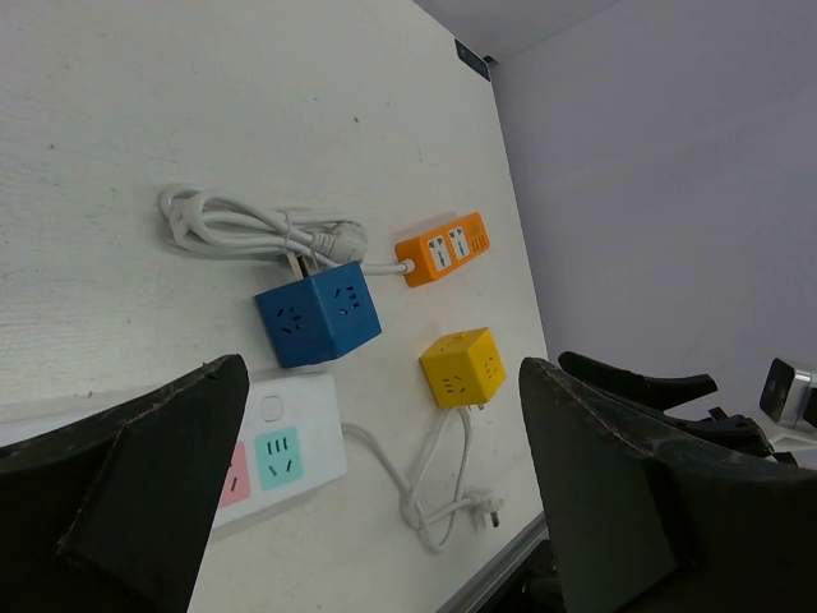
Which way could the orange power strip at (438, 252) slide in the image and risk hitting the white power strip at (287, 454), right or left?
Left
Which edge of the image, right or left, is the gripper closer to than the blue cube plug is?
Right
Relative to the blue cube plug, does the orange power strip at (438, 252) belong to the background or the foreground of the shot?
The background
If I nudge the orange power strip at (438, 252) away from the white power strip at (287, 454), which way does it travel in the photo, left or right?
Right
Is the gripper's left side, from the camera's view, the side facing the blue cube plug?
Yes
